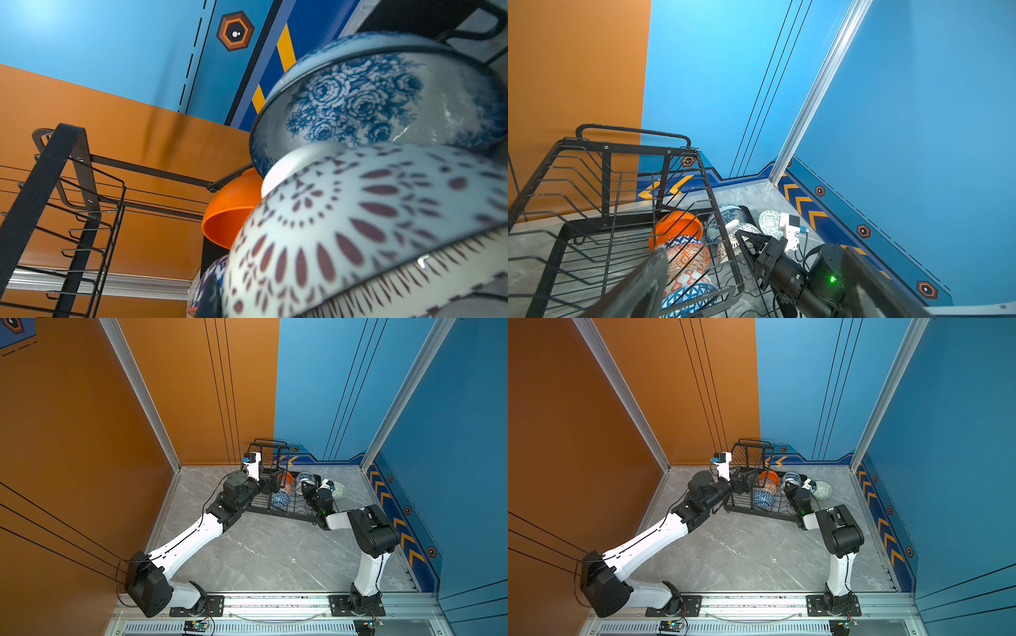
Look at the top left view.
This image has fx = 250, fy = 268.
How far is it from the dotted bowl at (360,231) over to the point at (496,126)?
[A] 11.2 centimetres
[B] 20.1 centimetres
[A]
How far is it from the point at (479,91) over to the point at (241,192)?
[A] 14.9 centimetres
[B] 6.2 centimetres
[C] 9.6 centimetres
[A]
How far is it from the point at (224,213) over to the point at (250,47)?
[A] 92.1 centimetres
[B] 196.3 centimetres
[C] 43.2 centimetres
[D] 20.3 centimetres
[D]
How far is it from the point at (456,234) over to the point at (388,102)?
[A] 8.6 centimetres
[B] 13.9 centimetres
[B]
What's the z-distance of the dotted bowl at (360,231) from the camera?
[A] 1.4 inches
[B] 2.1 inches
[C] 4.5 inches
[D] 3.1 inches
[B]
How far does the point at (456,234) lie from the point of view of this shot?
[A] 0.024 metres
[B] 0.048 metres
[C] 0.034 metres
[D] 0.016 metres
[B]
